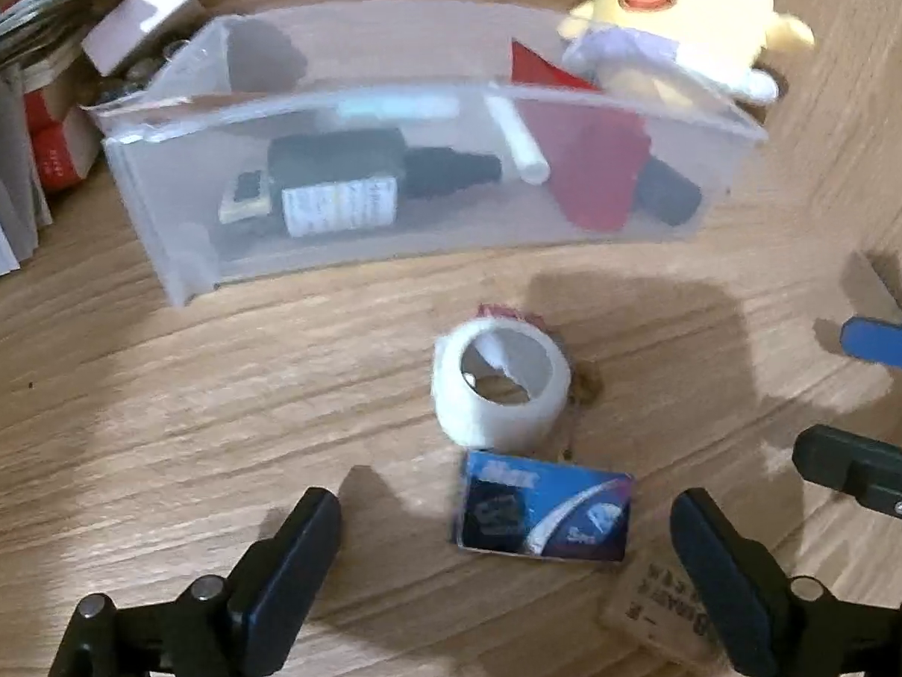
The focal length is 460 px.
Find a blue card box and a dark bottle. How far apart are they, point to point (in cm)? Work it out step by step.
Blue card box: at (544, 514), depth ≈ 11.6 cm
Dark bottle: at (356, 183), depth ≈ 14.1 cm
Offset across the image ≈ 11.8 cm
Depth offset = 14.1 − 11.6 = 2.5 cm
Total distance = √(offset across the image² + depth offset²) = √(11.8² + 2.5²) = 12.1 cm
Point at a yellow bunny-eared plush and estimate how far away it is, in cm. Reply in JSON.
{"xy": [685, 13], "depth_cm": 22.7}
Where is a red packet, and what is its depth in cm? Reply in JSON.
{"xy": [592, 171], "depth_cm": 16.7}
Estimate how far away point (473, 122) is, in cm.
13.4
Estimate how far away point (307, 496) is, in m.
0.101
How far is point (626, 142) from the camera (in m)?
0.156
